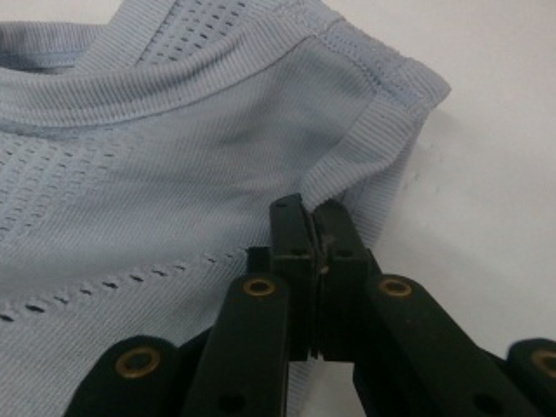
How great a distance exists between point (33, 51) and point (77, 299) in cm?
7.6

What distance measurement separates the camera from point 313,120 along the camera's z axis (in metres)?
0.113

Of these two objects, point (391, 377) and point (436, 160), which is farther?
point (436, 160)

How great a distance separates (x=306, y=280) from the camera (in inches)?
3.02

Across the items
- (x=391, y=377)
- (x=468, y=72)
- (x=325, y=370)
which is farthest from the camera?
(x=468, y=72)

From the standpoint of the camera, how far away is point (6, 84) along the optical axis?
0.094m

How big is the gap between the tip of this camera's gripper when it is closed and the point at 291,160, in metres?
0.021

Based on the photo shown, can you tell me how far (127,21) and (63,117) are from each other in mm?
35

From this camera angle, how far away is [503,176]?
12.6 cm

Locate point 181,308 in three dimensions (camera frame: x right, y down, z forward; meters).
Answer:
(-0.024, 0.025, 0.094)

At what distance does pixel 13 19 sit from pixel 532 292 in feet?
0.591

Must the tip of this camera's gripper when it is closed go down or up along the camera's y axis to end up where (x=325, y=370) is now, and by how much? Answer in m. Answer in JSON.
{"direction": "down", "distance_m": 0.032}

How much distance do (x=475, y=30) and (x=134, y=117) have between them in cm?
12.5

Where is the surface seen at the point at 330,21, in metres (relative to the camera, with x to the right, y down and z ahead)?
(0.015, -0.053, 0.107)

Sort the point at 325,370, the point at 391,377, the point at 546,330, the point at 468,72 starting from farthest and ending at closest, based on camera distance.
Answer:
the point at 468,72
the point at 546,330
the point at 325,370
the point at 391,377

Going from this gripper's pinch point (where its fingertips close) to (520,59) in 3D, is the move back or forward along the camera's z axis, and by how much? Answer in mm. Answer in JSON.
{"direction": "forward", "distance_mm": 27}

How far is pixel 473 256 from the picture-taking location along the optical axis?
0.388ft

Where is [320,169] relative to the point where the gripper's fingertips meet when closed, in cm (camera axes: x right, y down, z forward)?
(0.6, -1.7, -1.1)

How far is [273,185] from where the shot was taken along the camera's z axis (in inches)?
4.41

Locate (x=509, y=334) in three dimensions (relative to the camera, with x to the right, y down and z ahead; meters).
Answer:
(0.068, 0.037, 0.113)

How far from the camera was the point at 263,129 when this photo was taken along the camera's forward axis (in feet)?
0.373

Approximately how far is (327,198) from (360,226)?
0.012 meters

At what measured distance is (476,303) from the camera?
115 millimetres

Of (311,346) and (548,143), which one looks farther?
(548,143)

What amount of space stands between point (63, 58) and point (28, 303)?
74 millimetres

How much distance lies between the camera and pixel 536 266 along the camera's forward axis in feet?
0.391

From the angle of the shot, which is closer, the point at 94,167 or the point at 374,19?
the point at 94,167
